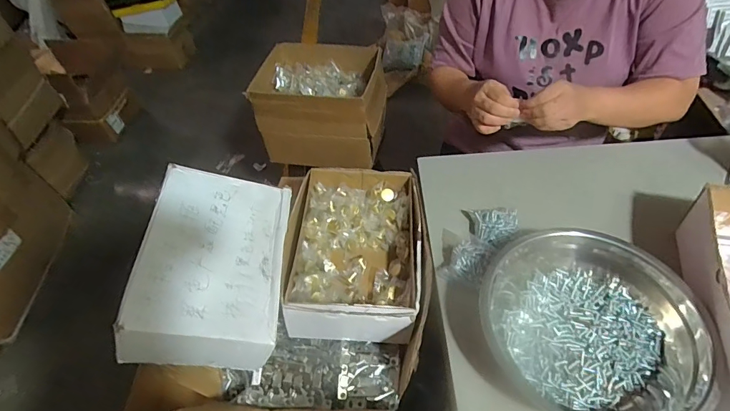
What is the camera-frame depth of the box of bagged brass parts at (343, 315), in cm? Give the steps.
Edges: (351, 169), (351, 340)
Actual span across the line of sight ≈ 29.4 cm
Span in the image = 340 − 169 = 171 px
Focal length ≈ 410 px
Depth = focal length × actual span ÷ span in the image = 410 × 29.4 ÷ 171 = 70.5 cm
